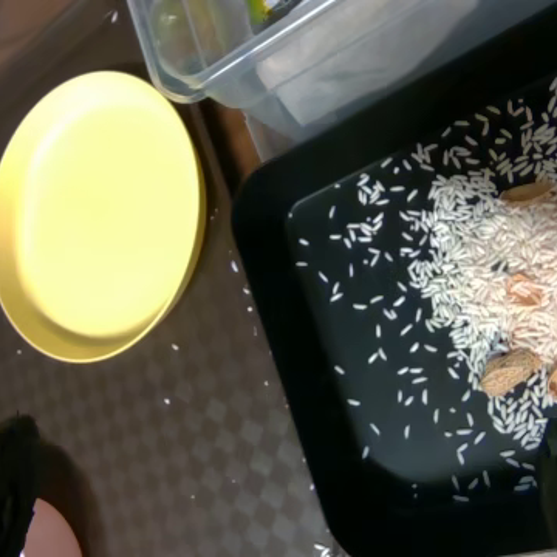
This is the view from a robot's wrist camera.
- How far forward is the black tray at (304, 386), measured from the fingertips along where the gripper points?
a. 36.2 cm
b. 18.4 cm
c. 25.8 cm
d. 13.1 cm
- d
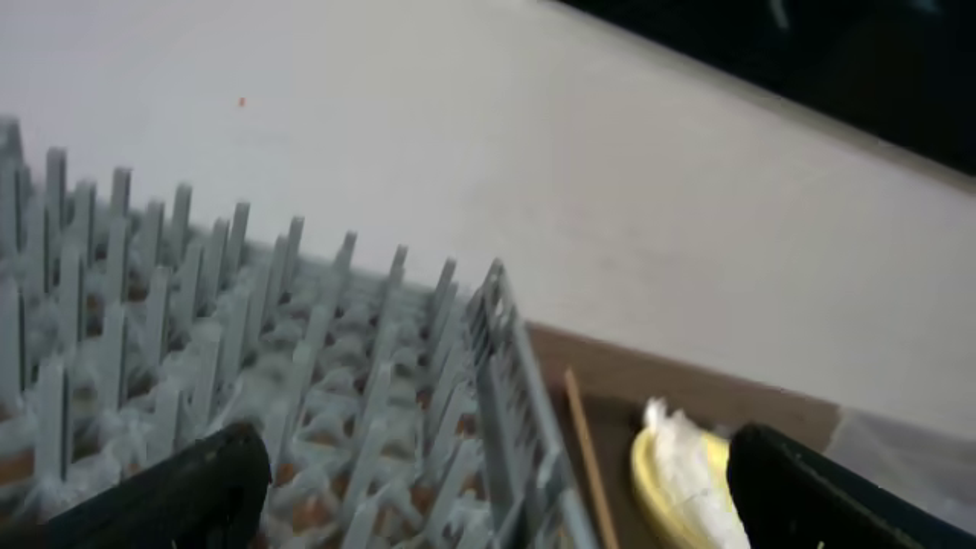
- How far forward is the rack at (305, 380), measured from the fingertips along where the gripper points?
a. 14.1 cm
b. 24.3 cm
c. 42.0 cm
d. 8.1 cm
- b
